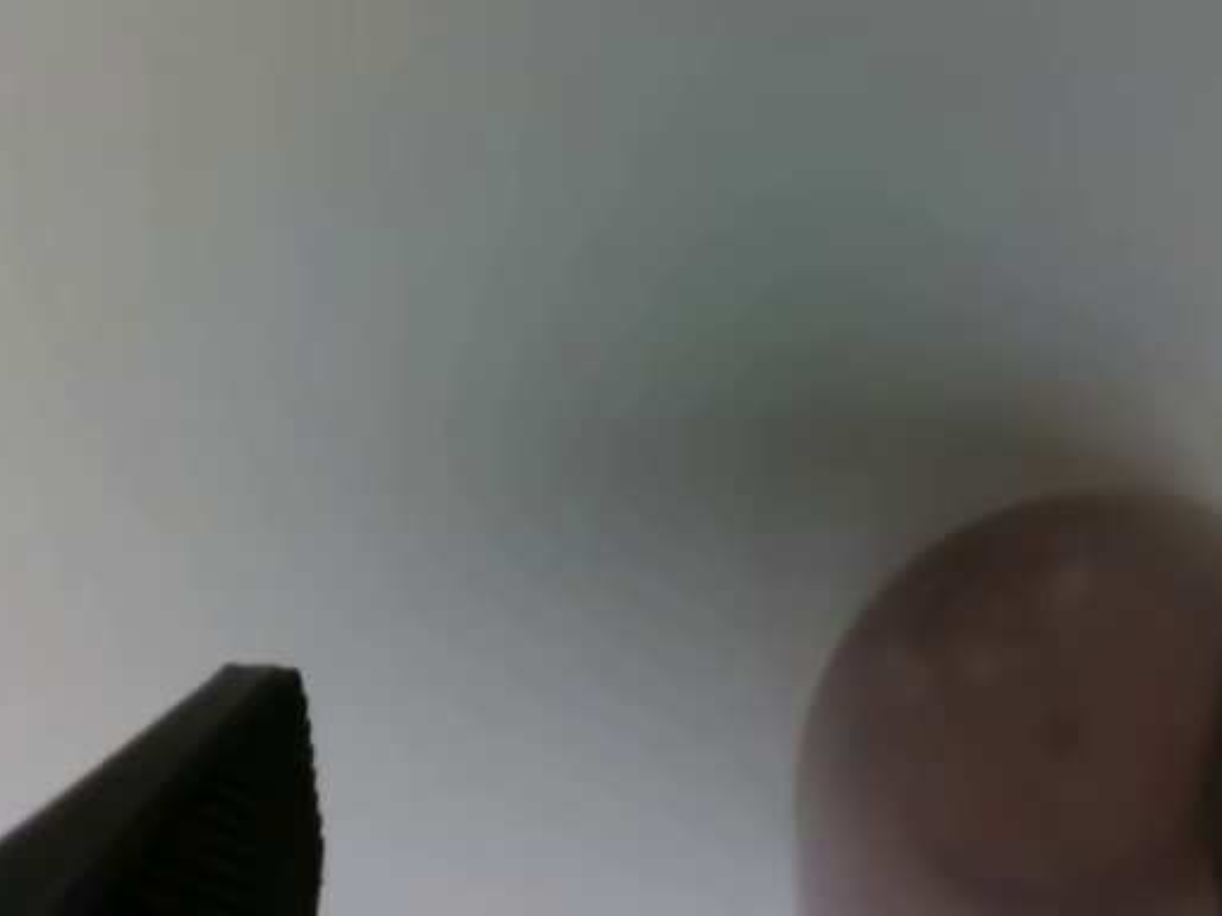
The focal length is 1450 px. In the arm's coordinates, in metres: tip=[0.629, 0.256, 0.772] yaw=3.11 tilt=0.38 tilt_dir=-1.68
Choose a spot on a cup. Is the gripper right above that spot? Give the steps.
Cup: at (1024, 725)
Where the gripper would land: (746, 615)
Offset right in the picture ≈ 0.029 m
Offset up in the picture ≈ -0.010 m
Picture right, in the arm's axes = (cos(yaw), sin(yaw)) = (cos(3.11), sin(3.11)) = (-1.000, 0.032)
Picture up, in the arm's axes = (-sin(yaw), cos(yaw)) = (-0.032, -1.000)
Move = offset right × picture right + offset up × picture up = 0.029 × (-1.000, 0.032) + (-0.010) × (-0.032, -1.000) = (-0.029, 0.011) m
Target = tip + move = (0.629, 0.256) + (-0.029, 0.011) = (0.600, 0.267) m
Length of the move = √((-0.029)² + 0.011²) = 0.031 m
Lined up (within 0.02 m)? 0.031 ≥ 0.02, so no
